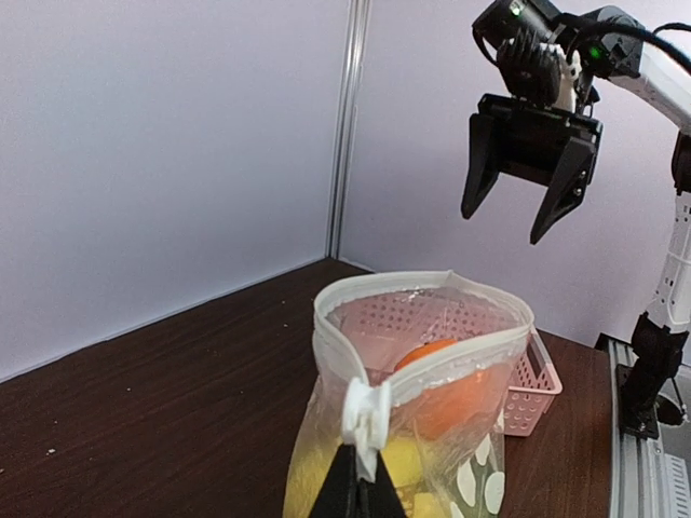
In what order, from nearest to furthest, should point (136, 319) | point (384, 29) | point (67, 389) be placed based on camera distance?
1. point (67, 389)
2. point (136, 319)
3. point (384, 29)

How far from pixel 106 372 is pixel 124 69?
1.450 ft

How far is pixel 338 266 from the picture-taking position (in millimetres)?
889

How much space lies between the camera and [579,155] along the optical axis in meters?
0.208

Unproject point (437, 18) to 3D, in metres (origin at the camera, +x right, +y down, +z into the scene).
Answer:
(0.192, -0.579, 0.685)

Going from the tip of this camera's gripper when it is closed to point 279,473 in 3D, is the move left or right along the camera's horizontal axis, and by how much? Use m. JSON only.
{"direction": "left", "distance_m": 0.078}

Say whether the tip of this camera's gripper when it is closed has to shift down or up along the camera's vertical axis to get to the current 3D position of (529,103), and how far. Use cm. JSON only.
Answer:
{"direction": "up", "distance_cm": 18.0}

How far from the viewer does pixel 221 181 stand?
632 mm

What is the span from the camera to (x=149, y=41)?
0.422 meters

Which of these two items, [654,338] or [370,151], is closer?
[654,338]

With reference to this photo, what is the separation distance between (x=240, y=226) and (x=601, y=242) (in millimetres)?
738

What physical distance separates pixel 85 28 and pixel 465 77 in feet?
2.365

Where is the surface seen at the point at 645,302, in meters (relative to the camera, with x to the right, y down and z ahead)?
(0.611, 0.069, 0.594)

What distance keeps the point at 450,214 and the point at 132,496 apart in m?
0.766

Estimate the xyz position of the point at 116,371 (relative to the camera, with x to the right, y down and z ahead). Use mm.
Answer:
(-334, 143, 420)

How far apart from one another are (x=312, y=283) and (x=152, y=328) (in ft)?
1.159

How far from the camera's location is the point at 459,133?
73.5 cm

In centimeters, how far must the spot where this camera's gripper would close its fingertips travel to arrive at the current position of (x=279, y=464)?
29.8

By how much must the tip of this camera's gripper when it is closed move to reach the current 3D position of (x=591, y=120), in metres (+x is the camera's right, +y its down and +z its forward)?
(0.172, -0.163, 0.119)

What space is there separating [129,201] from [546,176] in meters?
0.558

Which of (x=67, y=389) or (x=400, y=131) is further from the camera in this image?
(x=400, y=131)

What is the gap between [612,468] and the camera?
1.083ft

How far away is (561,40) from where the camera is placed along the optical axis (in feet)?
0.799

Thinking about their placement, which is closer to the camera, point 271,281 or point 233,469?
point 233,469

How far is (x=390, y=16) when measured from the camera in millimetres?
744

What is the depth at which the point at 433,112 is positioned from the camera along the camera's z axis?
755mm

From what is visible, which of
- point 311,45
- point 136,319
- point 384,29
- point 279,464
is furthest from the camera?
point 384,29
